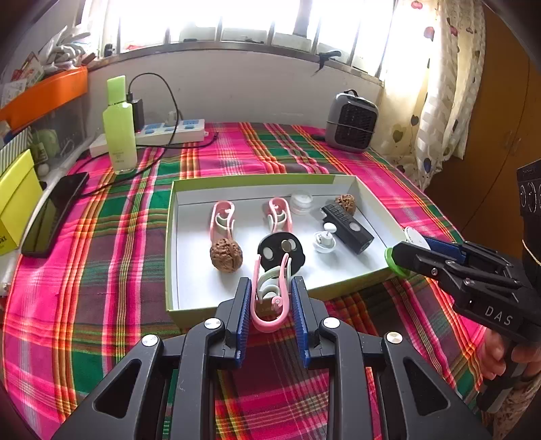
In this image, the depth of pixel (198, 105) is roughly 18.4 inches.
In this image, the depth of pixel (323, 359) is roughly 2.5 inches.
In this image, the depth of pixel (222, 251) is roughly 6.4 inches.
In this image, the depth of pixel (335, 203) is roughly 9.3 inches.
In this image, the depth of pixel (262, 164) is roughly 12.3 inches.
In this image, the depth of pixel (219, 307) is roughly 3.6 inches.
